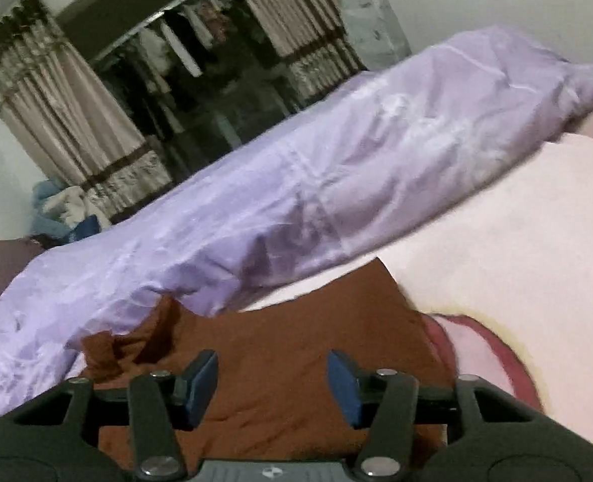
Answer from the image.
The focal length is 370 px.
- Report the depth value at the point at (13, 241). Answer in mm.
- About 1893 millimeters
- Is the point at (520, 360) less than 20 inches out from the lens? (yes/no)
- Yes
